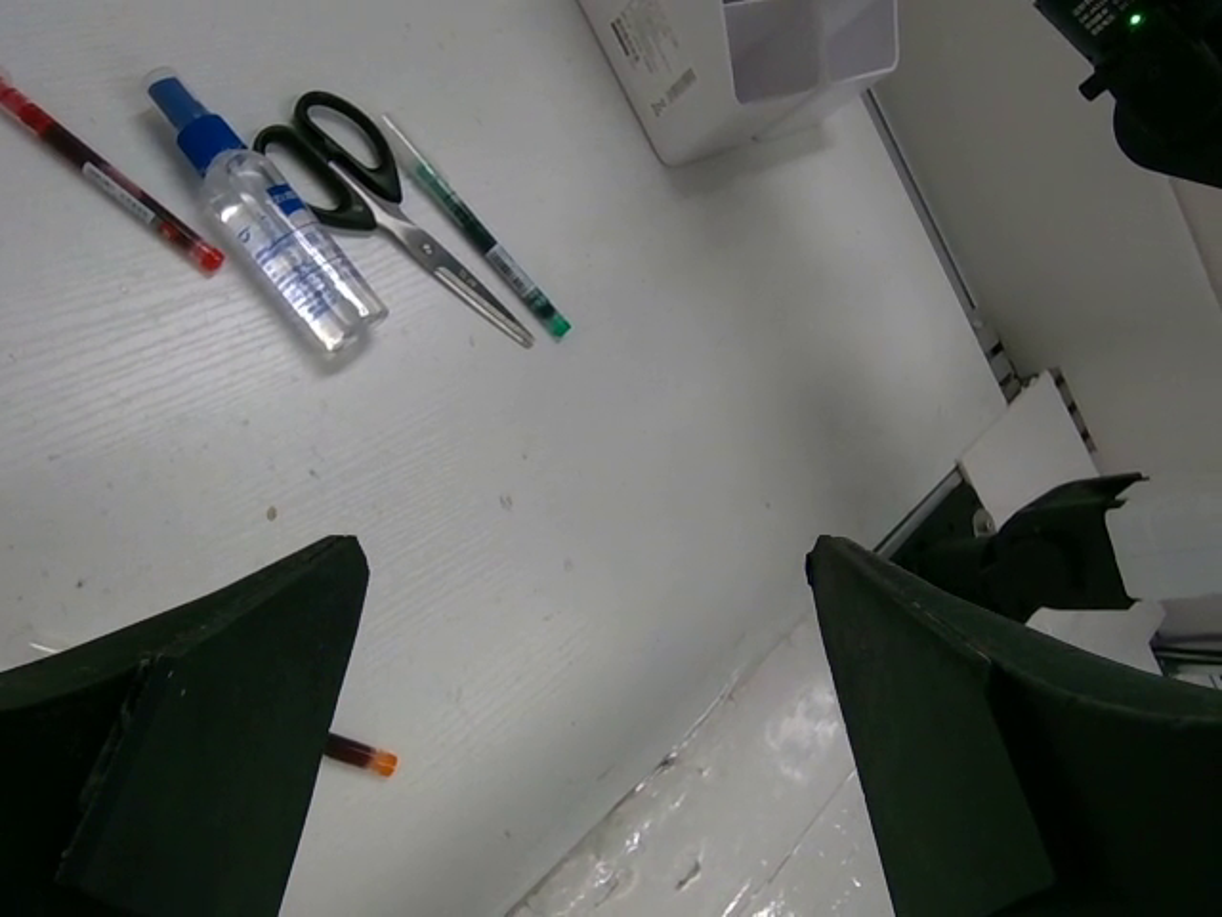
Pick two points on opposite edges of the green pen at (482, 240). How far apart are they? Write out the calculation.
Real size ≈ 12.6 cm
Opposite edges: (397, 144), (565, 333)
Size in the image = √((565 − 397)² + (333 − 144)²) = 253 px
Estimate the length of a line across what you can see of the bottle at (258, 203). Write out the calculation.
Real size ≈ 3.4 cm
Opposite edges: (224, 230), (286, 182)
Size in the image = √((286 − 224)² + (230 − 182)²) = 78 px
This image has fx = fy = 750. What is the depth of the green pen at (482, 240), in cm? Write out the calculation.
Depth = focal length × real size / size in the image = 750 × 12.6 / 253 = 37.4 cm
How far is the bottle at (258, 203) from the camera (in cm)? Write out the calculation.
Depth = focal length × real size / size in the image = 750 × 3.4 / 78 = 32.7 cm
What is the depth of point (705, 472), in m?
0.447
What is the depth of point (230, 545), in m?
0.302
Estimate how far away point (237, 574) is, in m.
0.301
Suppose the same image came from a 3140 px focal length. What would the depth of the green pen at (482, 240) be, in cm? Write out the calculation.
Depth = focal length × real size / size in the image = 3140 × 12.6 / 253 = 156.4 cm
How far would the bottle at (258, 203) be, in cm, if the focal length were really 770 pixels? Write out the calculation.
Depth = focal length × real size / size in the image = 770 × 3.4 / 78 = 33.6 cm
